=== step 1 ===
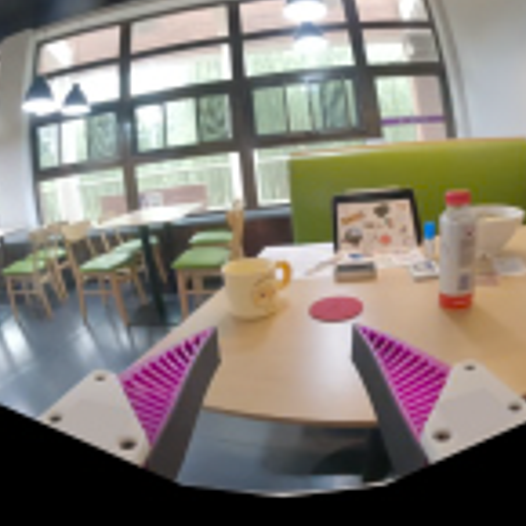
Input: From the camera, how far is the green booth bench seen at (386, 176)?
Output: 1.26 m.
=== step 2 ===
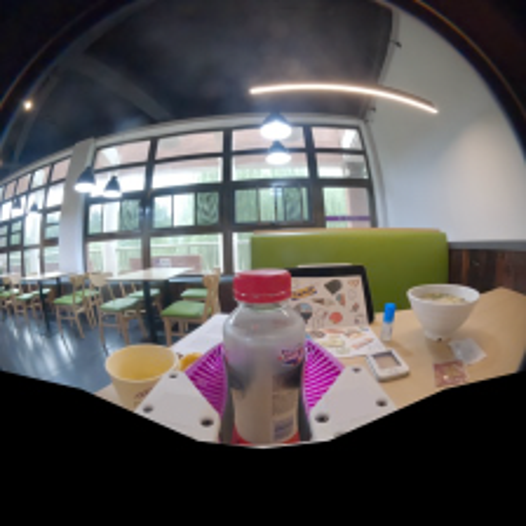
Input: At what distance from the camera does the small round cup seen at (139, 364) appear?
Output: 0.19 m.
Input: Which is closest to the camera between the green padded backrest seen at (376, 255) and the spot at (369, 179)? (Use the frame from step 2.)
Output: The green padded backrest seen at (376, 255).
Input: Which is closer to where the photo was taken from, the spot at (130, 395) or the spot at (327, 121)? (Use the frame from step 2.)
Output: The spot at (130, 395).
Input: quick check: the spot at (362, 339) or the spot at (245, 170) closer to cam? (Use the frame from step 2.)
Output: The spot at (362, 339).
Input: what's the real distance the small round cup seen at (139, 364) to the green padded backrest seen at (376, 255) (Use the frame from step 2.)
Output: 1.09 m.
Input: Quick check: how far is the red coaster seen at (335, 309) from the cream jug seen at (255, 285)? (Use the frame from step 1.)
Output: 0.14 m.
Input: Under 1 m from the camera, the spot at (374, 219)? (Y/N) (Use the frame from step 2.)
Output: N.
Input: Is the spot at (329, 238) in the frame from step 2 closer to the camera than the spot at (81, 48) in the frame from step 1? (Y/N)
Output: Y.
